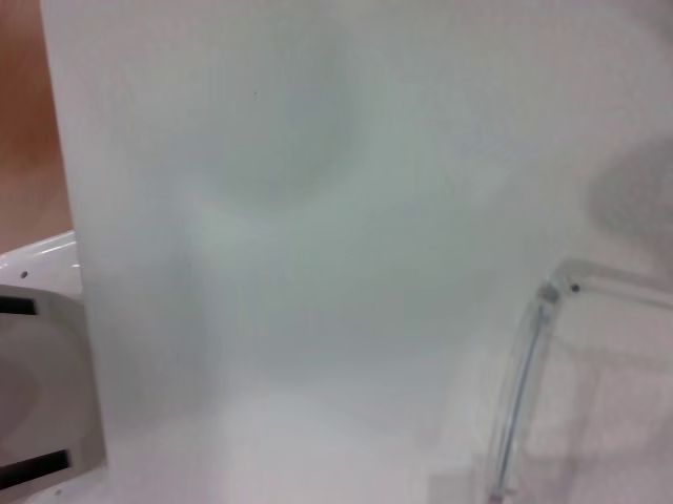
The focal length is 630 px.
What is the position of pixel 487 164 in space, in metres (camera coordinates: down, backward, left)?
(-0.034, -0.237, -0.053)

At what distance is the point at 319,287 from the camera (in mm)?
240

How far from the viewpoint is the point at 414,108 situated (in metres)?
0.24

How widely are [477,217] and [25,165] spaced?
1.04 meters

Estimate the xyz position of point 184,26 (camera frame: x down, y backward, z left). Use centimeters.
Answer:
(-9.4, -26.4, 6.5)

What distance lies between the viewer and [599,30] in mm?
238

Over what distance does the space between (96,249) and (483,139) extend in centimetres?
15.7

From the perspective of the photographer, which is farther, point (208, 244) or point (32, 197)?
point (32, 197)

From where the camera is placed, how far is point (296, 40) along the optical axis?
0.840 feet

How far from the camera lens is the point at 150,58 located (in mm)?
264

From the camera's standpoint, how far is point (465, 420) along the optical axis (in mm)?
226

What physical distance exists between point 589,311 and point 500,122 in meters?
0.08

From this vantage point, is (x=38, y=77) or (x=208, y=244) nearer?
(x=208, y=244)

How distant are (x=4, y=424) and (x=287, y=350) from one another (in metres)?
0.42

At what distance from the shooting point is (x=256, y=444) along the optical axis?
23.6 centimetres

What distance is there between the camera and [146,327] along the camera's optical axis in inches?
9.77
